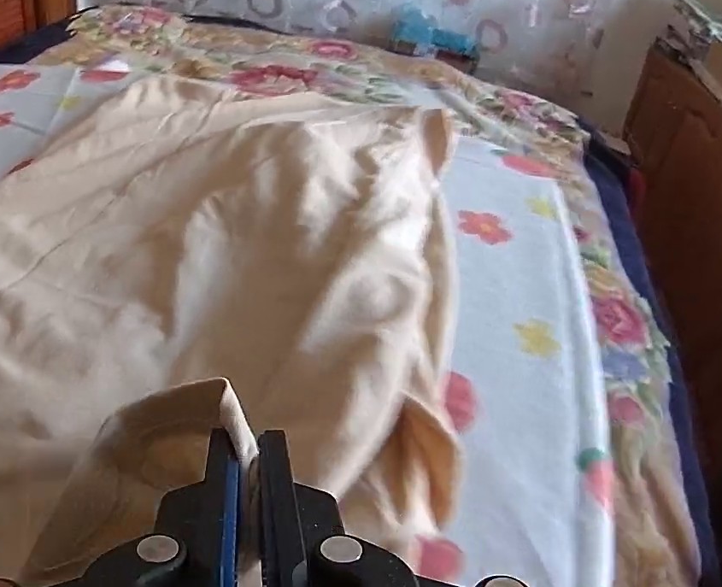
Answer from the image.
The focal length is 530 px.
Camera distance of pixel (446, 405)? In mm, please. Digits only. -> 207
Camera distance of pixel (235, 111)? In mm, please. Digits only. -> 316
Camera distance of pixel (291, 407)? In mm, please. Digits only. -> 154
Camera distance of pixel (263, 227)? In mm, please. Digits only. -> 224
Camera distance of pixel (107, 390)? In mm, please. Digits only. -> 156
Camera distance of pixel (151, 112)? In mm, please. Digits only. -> 318
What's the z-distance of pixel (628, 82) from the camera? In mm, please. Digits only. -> 1747
